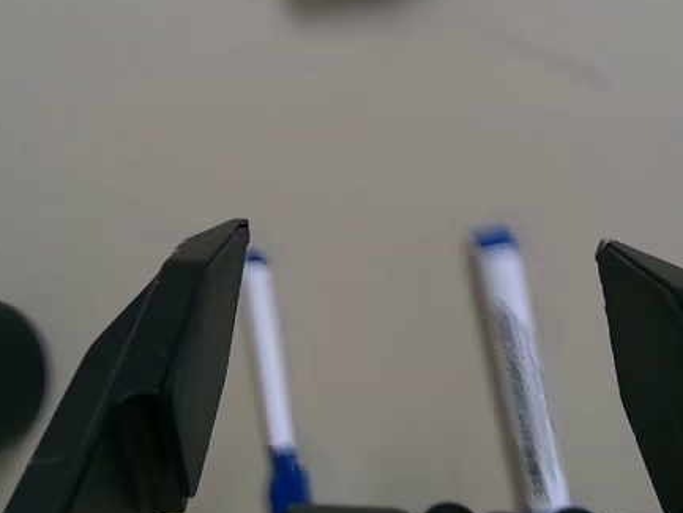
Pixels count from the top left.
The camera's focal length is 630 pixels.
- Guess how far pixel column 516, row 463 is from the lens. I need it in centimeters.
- 23.0 cm
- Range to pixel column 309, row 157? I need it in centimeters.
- 24.9 cm
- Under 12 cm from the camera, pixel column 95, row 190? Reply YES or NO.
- NO
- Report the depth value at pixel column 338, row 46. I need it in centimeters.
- 24.9 cm
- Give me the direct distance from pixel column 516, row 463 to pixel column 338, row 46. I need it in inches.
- 6.9 in
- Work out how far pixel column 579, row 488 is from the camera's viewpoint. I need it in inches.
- 8.9 in
